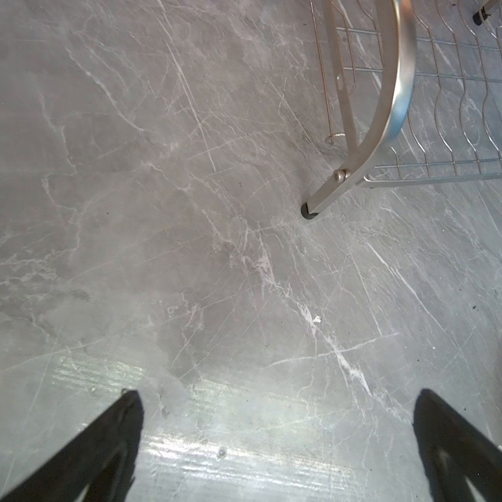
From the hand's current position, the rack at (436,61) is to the right.
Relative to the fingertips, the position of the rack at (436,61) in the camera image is higher.
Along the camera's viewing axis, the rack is 363 mm out.
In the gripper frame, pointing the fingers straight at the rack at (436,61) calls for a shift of 208 mm to the right and 125 mm up.
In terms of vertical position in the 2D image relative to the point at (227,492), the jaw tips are further up.
